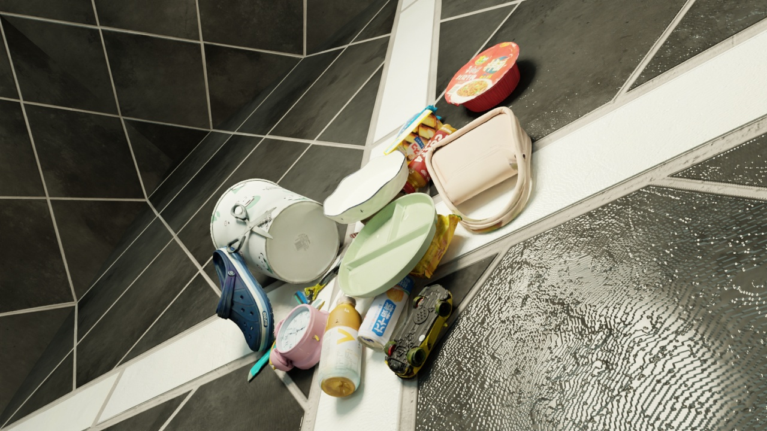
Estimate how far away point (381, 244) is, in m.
0.970
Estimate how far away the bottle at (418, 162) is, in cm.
117.9
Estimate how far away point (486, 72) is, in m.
1.205
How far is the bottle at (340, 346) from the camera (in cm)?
93.9
